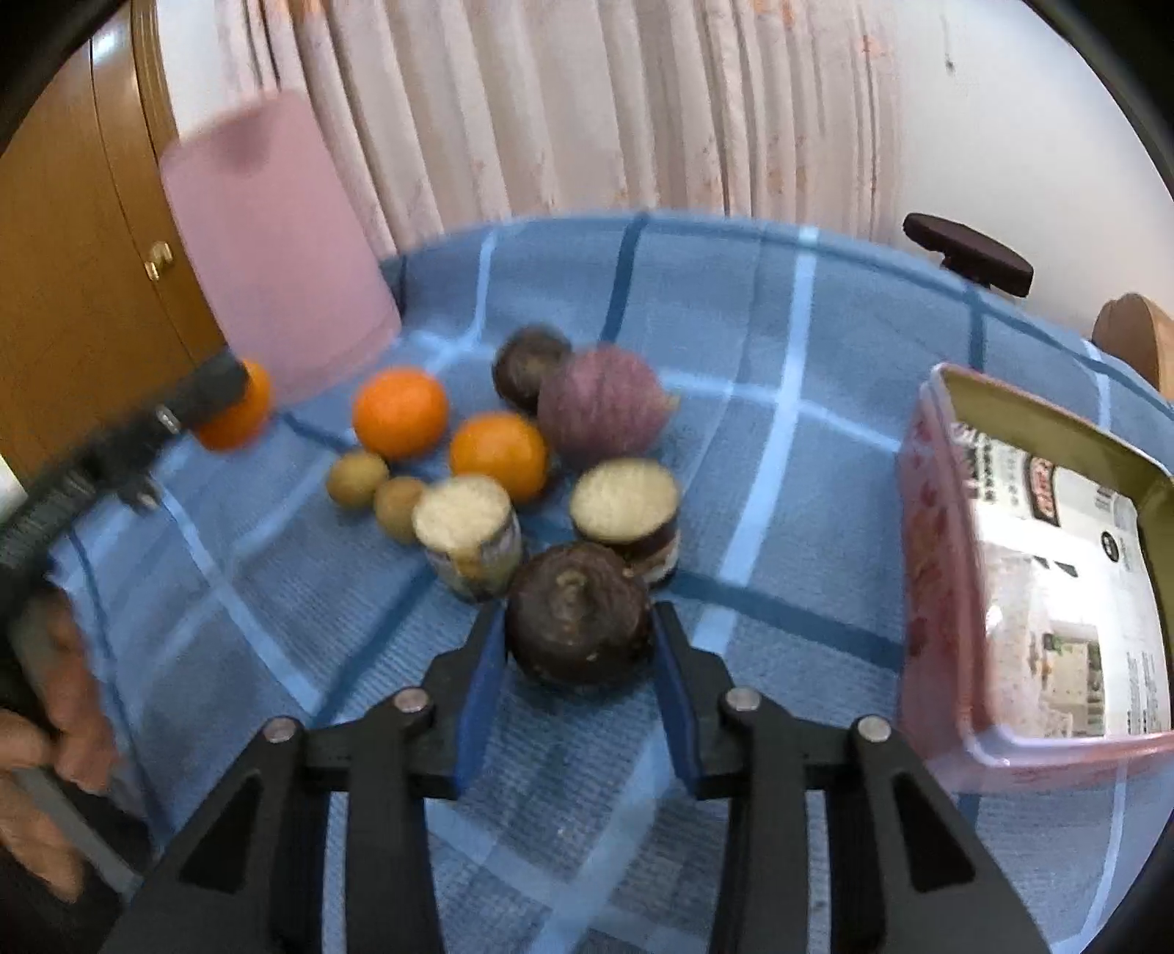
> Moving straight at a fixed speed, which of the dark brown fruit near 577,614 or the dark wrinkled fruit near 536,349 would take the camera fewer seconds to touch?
The dark brown fruit
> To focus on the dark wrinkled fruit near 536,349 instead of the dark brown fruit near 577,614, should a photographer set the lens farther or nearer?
Farther
